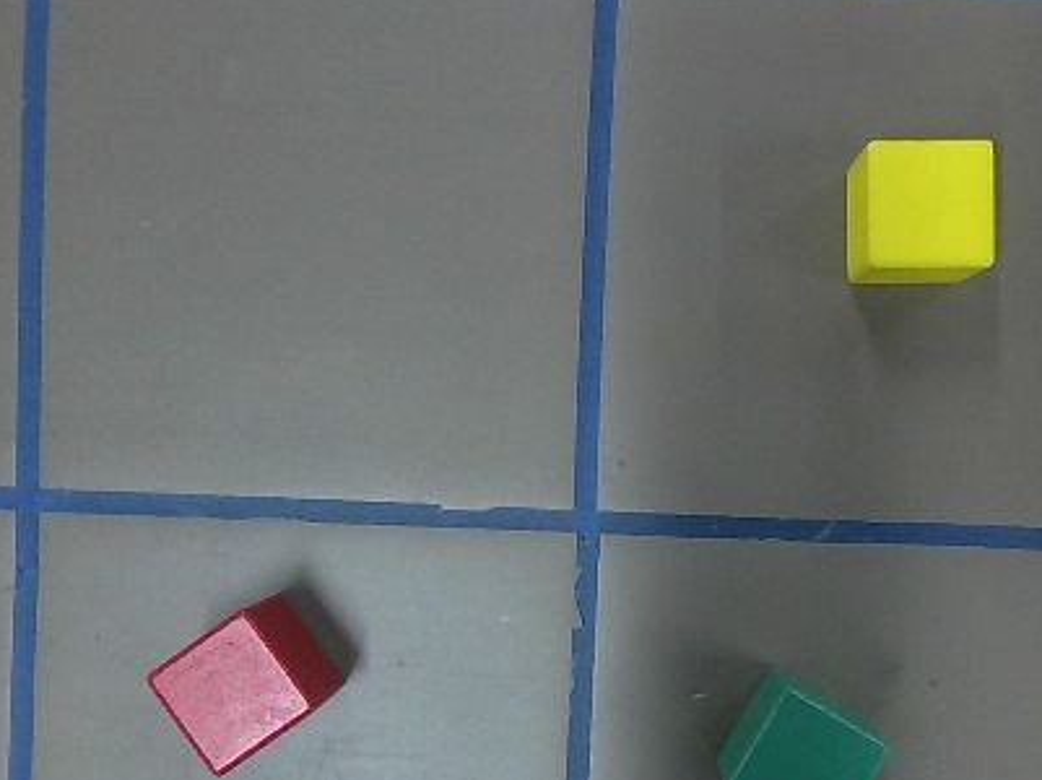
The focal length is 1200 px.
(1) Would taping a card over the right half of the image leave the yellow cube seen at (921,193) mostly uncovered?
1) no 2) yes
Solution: 1) no
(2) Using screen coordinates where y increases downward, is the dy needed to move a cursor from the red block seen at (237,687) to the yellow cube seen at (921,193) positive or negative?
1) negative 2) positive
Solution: 1) negative
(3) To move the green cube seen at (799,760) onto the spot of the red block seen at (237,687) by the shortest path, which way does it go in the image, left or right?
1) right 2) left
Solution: 2) left
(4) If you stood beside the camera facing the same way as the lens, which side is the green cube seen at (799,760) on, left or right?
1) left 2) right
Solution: 2) right
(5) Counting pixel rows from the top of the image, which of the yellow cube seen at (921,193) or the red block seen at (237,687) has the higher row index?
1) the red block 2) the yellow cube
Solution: 1) the red block
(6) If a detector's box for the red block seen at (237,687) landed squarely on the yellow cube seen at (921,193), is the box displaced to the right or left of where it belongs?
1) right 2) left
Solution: 1) right
